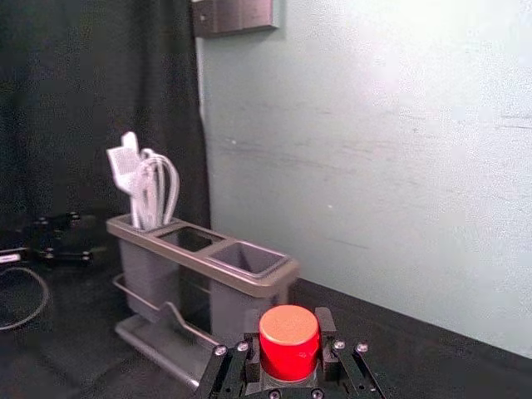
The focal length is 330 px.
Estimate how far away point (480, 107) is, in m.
0.628
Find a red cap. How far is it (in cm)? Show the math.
Location: (288, 328)
Edges: (289, 305), (289, 380)
Apparent span = 380 - 305 = 75 px
Actual span ≈ 2.7 cm
Distance = focal length · actual span / apparent span = 330 · 2.7 / 75 = 11.9 cm
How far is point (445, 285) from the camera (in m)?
0.749
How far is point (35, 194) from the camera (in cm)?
81.5
